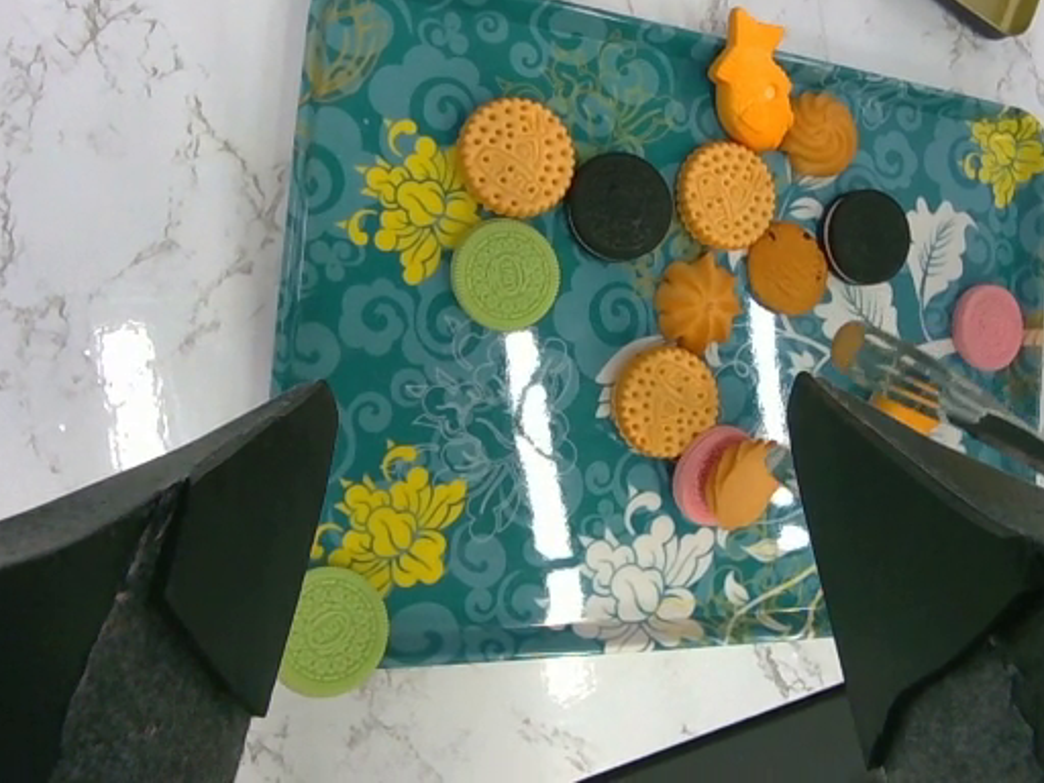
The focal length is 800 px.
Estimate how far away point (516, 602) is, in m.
0.33
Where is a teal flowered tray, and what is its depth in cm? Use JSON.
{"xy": [488, 498], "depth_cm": 32.4}
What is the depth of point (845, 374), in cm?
38.2
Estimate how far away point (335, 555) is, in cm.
30.3
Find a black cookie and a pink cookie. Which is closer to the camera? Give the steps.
Black cookie: at (620, 200), depth: about 33.2 cm
Pink cookie: at (987, 315), depth: about 41.0 cm
Compare the depths: 33.2 < 41.0
Answer: black cookie
